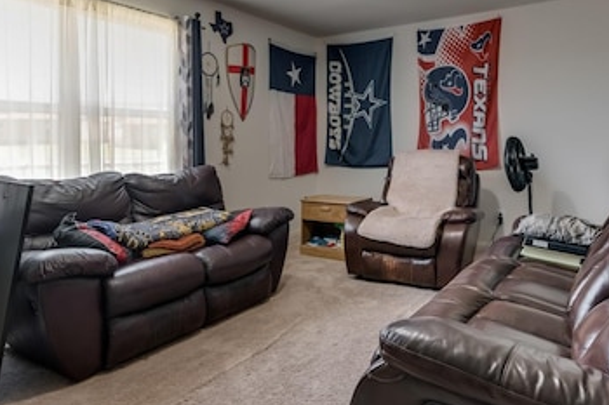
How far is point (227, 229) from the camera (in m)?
2.82
